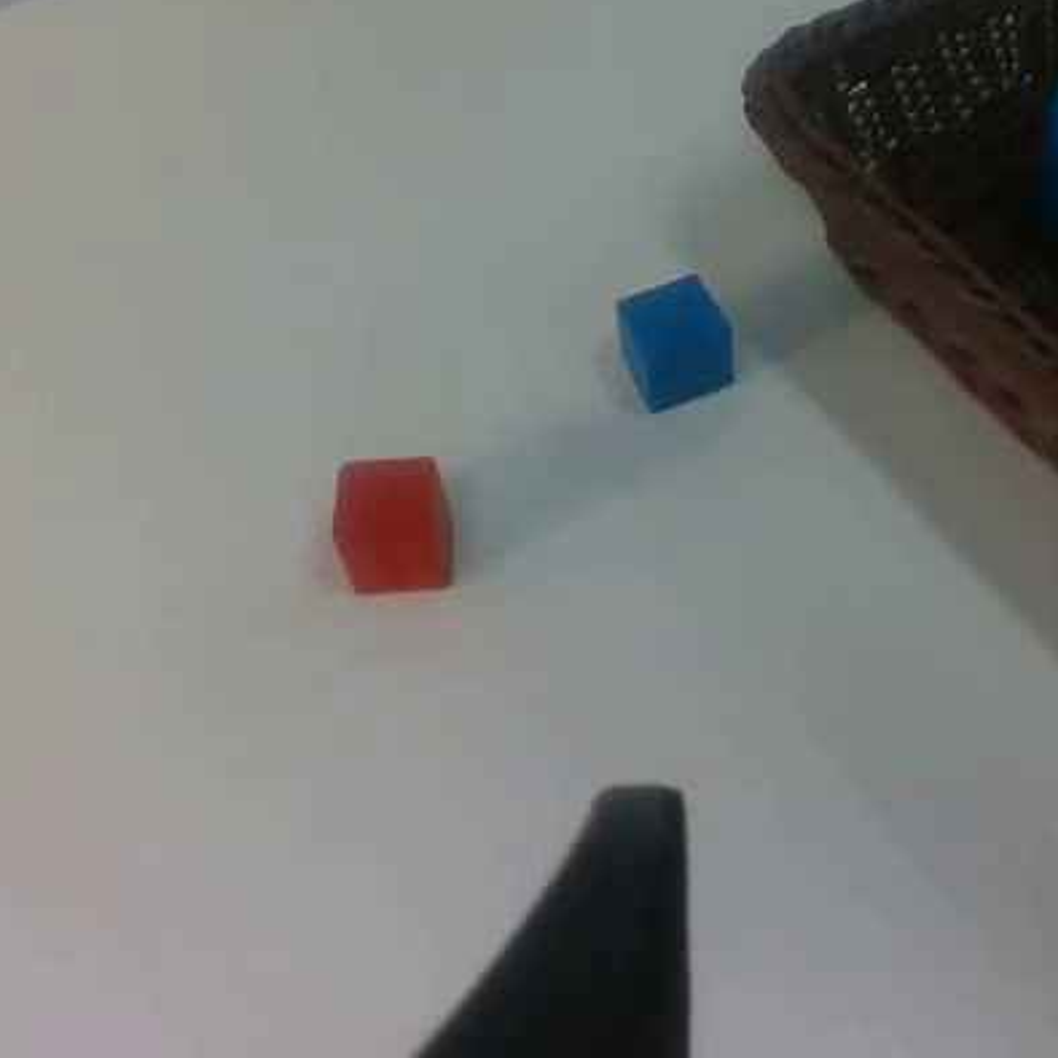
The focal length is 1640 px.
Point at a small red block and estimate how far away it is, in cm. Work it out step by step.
Location: (393, 514)
Edge pixels: (393, 460), (393, 592)
Size in the image = 592 - 460 = 132 px
True size ~ 3.9 cm
Depth = focal length * true size / size in the image = 1640 * 3.9 / 132 = 48.5 cm
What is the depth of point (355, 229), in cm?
60.1
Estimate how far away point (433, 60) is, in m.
0.667
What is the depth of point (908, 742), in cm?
45.1
